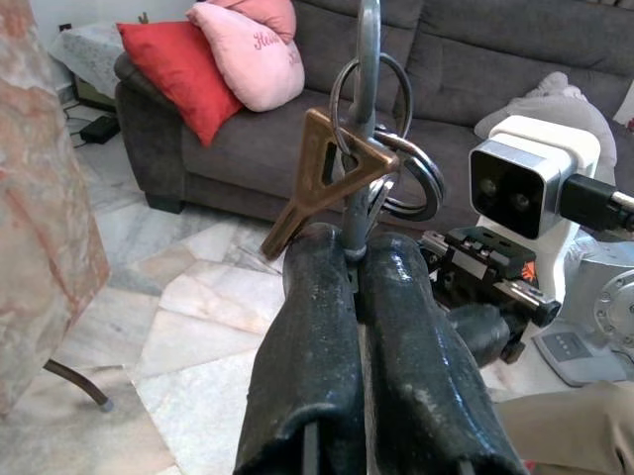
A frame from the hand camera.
Prompt: distance from camera to point (39, 427) in millimetres? A rough figure will do. Spell it out.
Response: Nine hundred four millimetres

Prompt: At what distance from the camera does point (205, 283) appear in millimetres? A rough figure will do. Spell it out.
Response: One thousand two hundred ninety-eight millimetres

Prompt: Give me the direct distance from point (486, 306) to the keys seen at (369, 163). Report lengths in millimetres. A rough figure will do. Spell it out.
Response: One hundred twenty-three millimetres

Prompt: Say the depth of the keys seen at (369, 163). Report lengths in millimetres. A rough figure will do. Spell it out.
Response: Eighty-four millimetres

Prompt: What's the depth to point (187, 115) in millimetres? A rough figure will do. Spell it out.
Response: One thousand two hundred eighteen millimetres

Prompt: Any idea how far point (266, 243) is from point (372, 272) in millimetres? A rough figure will do. Spell it out.
Response: Thirty-nine millimetres

